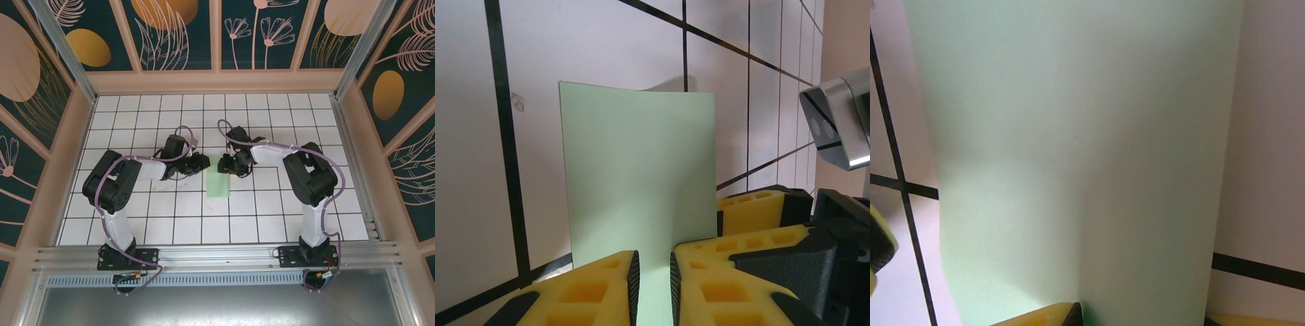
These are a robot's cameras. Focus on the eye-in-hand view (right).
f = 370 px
What do the fingertips have to move, sideways, up/down and forward/back, to reach the sheet near [1076, 142]?
Left: 0.015 metres; up: 0.047 metres; forward: 0.002 metres

